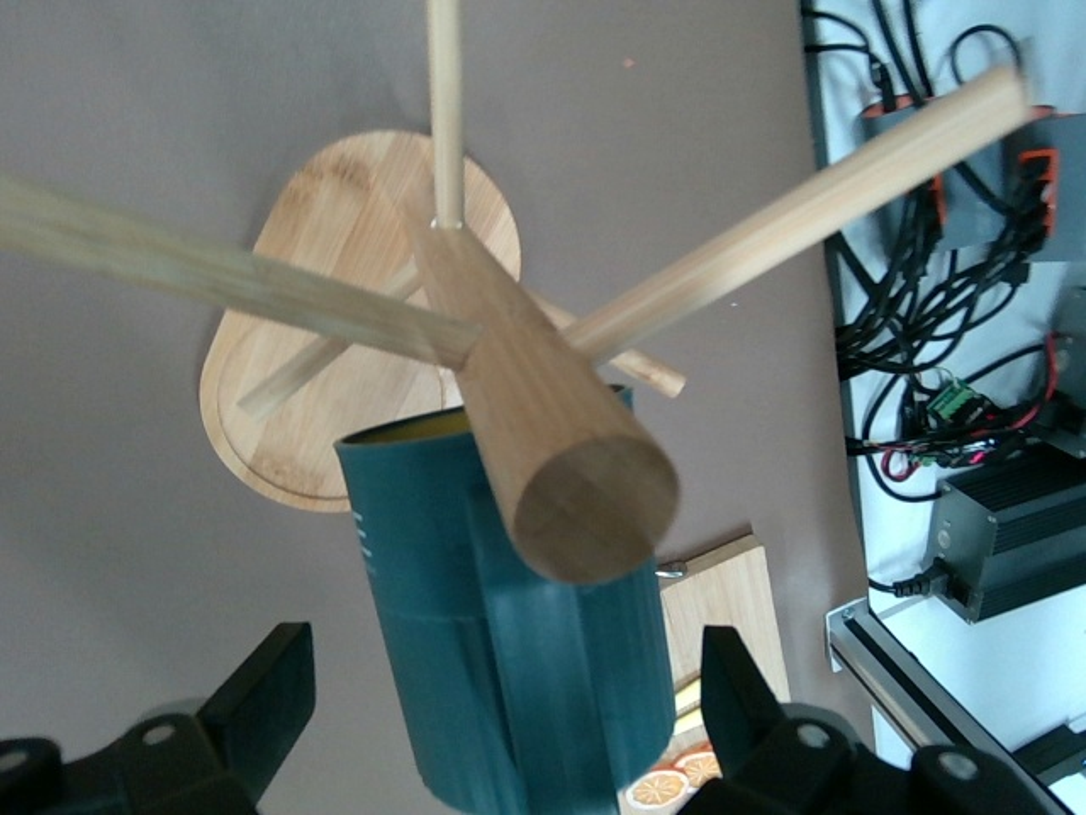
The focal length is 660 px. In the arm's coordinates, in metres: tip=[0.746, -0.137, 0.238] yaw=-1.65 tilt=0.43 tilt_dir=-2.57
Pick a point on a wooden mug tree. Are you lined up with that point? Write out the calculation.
Wooden mug tree: at (586, 488)
Where the gripper would land: (507, 663)
Offset right in the picture ≈ 0.003 m
Offset up in the picture ≈ 0.080 m
Picture right, in the arm's axes = (cos(yaw), sin(yaw)) = (cos(-1.65), sin(-1.65)) = (-0.079, -0.997)
Picture up, in the arm's axes = (-sin(yaw), cos(yaw)) = (0.997, -0.079)
Move = offset right × picture right + offset up × picture up = 0.003 × (-0.079, -0.997) + 0.080 × (0.997, -0.079) = (0.080, -0.009) m
New position = tip + move = (0.746, -0.137) + (0.080, -0.009) = (0.826, -0.146) m
Distance to move = √(0.080² + (-0.009)²) = 0.081 m
Lined up (within 0.02 m)? 0.081 ≥ 0.02, so no
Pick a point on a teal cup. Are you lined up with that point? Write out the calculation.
Teal cup: at (533, 680)
Where the gripper would land: (507, 663)
Offset right in the picture ≈ 0.002 m
Offset up in the picture ≈ 0.018 m (measured in the arm's xy plane; from this camera angle, the point appears below the landing spot)
Picture right, in the arm's axes = (cos(yaw), sin(yaw)) = (cos(-1.65), sin(-1.65)) = (-0.079, -0.997)
Picture up, in the arm's axes = (-sin(yaw), cos(yaw)) = (0.997, -0.079)
Move = offset right × picture right + offset up × picture up = 0.002 × (-0.079, -0.997) + 0.018 × (0.997, -0.079) = (0.018, -0.003) m
New position = tip + move = (0.746, -0.137) + (0.018, -0.003) = (0.764, -0.140) m
Distance to move = √(0.018² + (-0.003)²) = 0.018 m
Lined up (within 0.02 m)? 0.018 < 0.02, so yes
